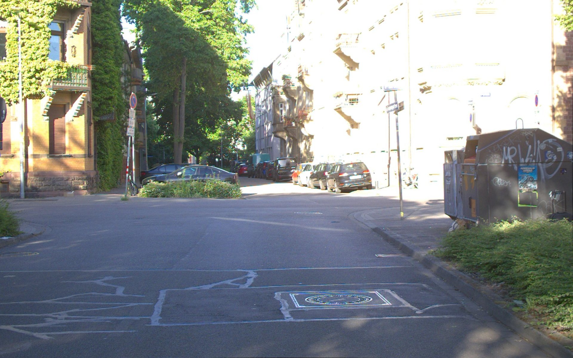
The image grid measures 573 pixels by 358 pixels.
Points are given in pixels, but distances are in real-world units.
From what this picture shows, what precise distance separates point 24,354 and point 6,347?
0.46 meters

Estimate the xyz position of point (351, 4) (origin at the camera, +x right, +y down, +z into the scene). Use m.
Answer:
(4.38, -11.13, 67.17)

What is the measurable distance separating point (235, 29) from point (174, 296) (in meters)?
55.2

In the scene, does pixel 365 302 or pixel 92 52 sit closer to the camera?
pixel 365 302

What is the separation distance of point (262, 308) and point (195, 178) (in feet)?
120

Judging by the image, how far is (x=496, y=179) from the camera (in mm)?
15573

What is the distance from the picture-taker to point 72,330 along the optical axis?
30.3 feet

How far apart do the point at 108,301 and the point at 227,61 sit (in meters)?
52.6

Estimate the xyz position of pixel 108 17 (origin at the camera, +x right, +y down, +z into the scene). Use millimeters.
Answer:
(-8019, -7150, 46560)

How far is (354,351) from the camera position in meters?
8.32

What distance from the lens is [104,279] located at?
13294 millimetres

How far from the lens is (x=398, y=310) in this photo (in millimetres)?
10375

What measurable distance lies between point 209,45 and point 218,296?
5238 cm

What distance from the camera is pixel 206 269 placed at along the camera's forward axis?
46.8 feet

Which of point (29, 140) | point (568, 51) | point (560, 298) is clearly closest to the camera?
point (560, 298)

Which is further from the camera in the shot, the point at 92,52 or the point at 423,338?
the point at 92,52

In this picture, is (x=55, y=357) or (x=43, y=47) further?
(x=43, y=47)

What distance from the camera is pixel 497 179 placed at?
15556 mm

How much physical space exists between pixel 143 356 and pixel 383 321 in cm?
264

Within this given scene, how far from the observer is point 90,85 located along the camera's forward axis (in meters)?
41.4

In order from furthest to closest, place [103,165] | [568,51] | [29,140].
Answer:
1. [103,165]
2. [568,51]
3. [29,140]

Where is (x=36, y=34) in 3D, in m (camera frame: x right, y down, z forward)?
(-9.74, -5.50, 40.19)

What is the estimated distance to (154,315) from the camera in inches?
398
